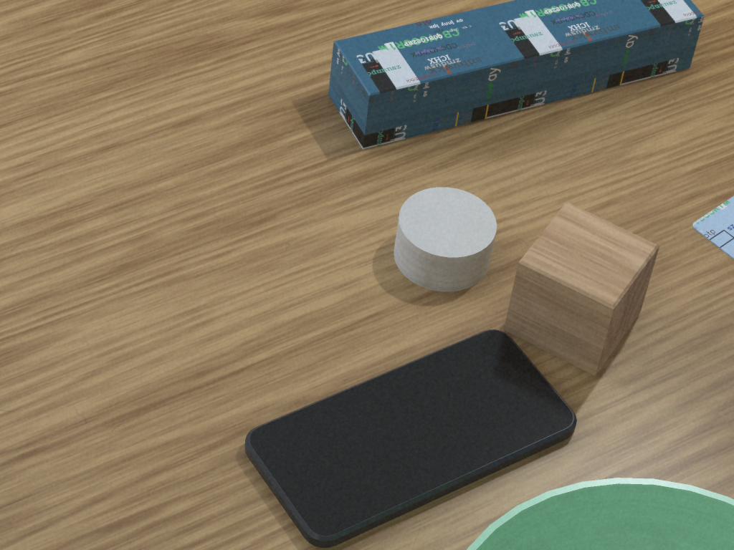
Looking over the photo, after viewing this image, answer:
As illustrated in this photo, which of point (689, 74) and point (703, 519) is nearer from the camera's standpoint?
point (703, 519)

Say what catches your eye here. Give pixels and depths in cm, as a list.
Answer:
- phone (408, 437): 88.5 cm
- cylinder (444, 239): 95.0 cm

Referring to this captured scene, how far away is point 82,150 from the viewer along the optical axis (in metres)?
1.004

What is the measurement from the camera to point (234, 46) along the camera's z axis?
1071 millimetres

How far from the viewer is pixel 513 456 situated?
885 millimetres

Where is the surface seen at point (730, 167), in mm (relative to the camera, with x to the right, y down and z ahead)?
(194, -57, 1041)

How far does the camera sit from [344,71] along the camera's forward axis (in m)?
1.019

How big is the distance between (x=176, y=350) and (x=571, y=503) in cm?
21.4

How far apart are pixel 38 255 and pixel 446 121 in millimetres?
231

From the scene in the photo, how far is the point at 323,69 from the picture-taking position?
106.4cm

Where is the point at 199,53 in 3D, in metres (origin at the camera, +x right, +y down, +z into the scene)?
(-0.091, -0.121, 1.064)

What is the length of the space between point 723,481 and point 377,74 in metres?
0.277

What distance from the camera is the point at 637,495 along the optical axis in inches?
32.06

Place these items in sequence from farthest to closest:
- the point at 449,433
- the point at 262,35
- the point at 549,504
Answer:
the point at 262,35, the point at 449,433, the point at 549,504

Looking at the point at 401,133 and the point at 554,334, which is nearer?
the point at 554,334

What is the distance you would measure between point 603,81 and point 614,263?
18.4 centimetres

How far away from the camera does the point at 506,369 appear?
91.8 centimetres

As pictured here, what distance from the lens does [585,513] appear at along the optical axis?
2.677 feet
